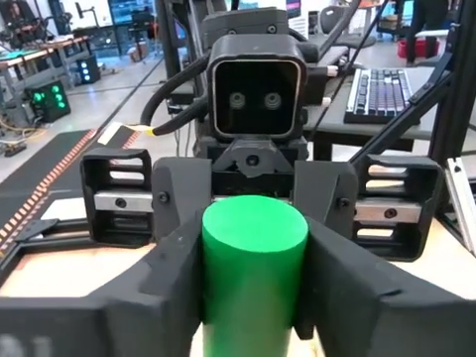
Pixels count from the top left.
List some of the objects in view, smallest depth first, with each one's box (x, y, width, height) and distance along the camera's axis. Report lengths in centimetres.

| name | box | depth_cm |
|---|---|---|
| computer keyboard | [344, 68, 69, 56] | 82.9 |
| black computer tower | [27, 80, 44, 43] | 430.9 |
| black computer tower | [76, 56, 25, 28] | 536.7 |

